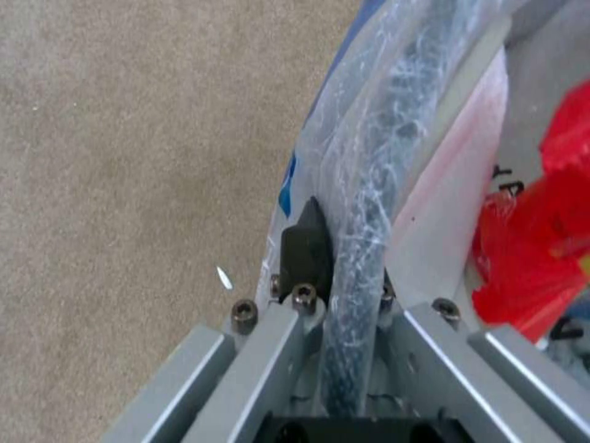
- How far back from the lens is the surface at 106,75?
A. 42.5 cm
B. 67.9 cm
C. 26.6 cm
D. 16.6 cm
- A
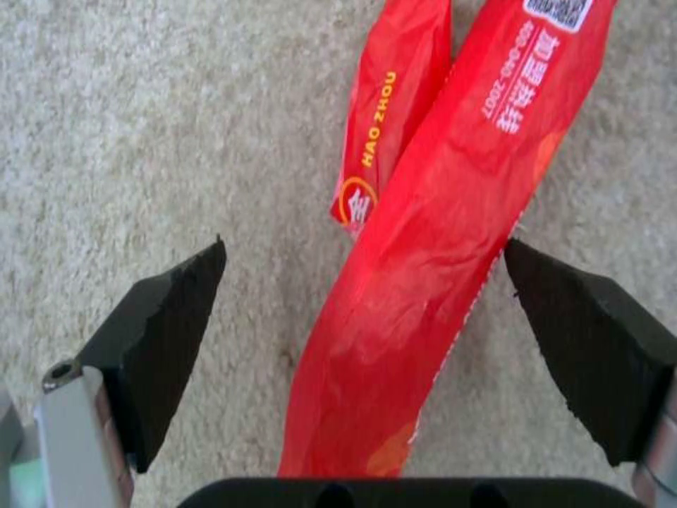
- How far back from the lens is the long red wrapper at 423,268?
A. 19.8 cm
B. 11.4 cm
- B
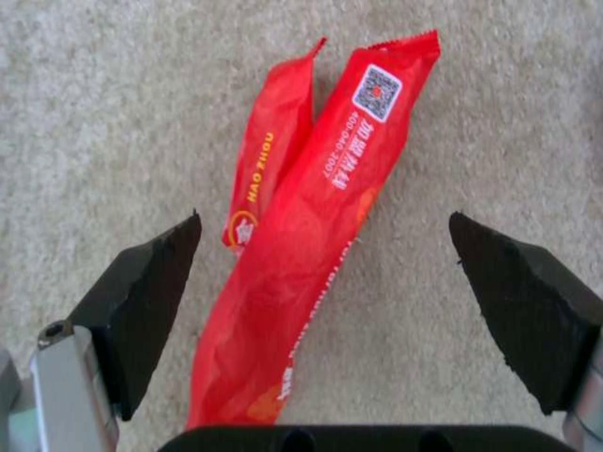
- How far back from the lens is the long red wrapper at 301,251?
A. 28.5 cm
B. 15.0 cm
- B
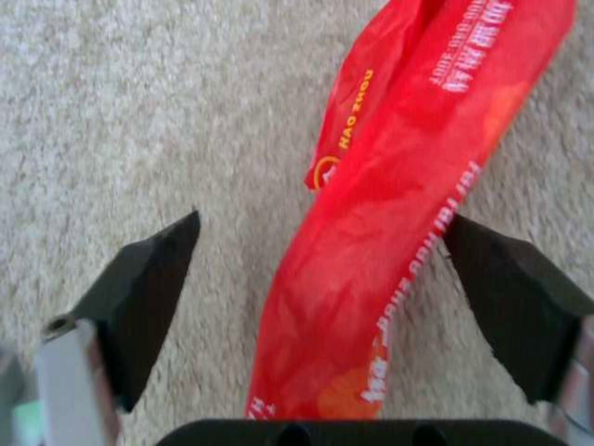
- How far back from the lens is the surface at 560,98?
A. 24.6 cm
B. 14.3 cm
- B
